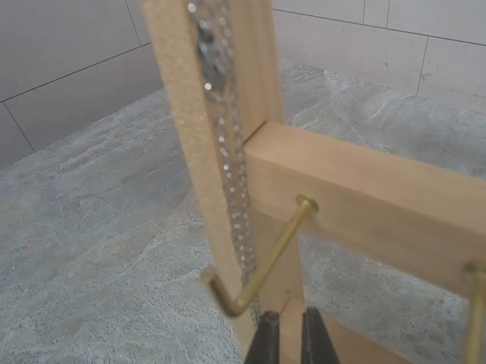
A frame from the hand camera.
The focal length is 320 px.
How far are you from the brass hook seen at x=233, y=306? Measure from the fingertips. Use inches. 1.5
